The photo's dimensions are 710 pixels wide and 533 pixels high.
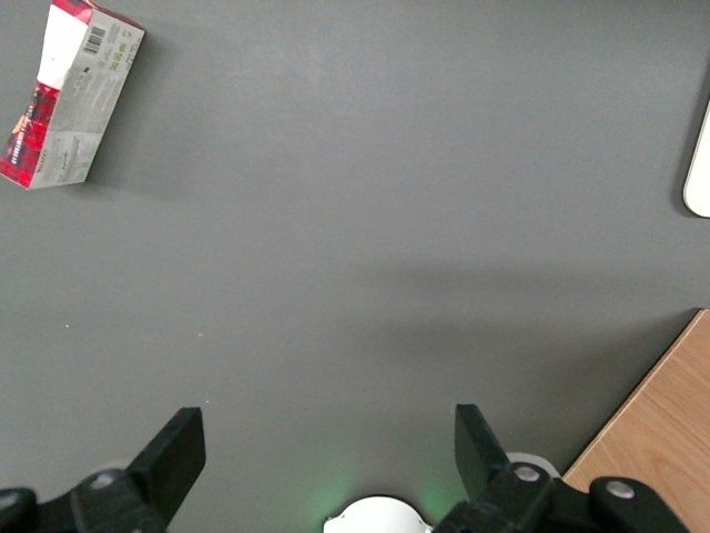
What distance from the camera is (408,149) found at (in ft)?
1.787

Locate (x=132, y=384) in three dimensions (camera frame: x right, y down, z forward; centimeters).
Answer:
(-35.0, 17.5, 66.5)

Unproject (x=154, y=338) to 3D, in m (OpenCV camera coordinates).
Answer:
(-0.304, 0.098, 0.640)

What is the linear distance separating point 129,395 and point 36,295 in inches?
7.91

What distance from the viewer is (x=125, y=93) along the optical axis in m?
0.545

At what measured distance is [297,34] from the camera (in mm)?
515

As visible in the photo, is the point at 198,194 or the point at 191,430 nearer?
the point at 191,430

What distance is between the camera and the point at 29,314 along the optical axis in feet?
2.101

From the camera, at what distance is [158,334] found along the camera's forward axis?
63.7 cm

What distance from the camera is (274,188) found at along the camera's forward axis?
22.34 inches

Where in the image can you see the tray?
(699, 167)

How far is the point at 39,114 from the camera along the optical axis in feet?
1.496

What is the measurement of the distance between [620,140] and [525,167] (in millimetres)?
117

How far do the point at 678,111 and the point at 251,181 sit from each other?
53.4 cm

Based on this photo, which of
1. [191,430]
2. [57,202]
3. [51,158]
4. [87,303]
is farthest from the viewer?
[87,303]

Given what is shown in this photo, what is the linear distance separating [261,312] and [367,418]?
229mm

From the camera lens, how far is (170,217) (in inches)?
23.08

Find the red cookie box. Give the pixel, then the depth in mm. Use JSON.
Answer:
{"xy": [72, 96], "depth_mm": 474}

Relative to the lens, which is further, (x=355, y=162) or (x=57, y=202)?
(x=57, y=202)
